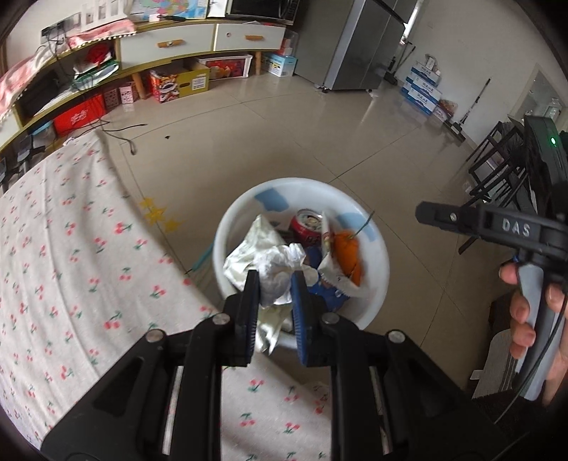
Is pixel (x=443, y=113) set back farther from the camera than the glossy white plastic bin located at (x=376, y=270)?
Yes.

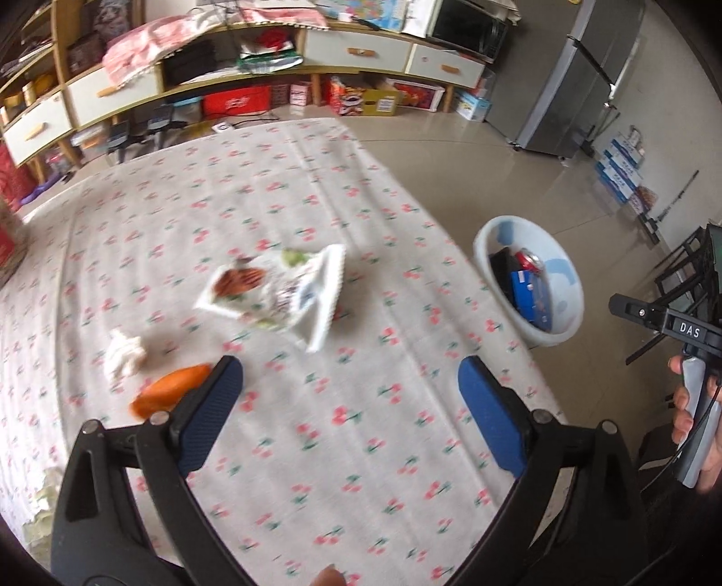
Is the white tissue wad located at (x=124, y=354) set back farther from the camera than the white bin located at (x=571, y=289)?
No.

